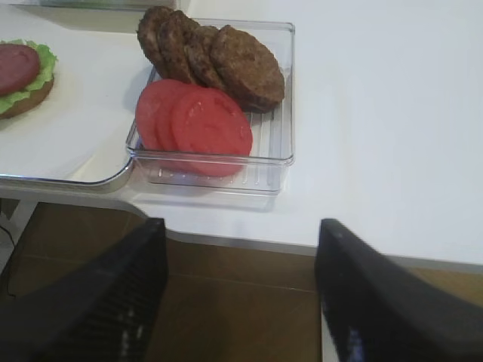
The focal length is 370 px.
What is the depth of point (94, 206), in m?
0.33
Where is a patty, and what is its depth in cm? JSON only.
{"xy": [249, 69], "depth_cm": 36.5}
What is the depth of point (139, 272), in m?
0.10
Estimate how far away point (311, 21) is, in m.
0.49
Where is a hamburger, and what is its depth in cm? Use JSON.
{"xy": [27, 62], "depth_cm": 37.8}
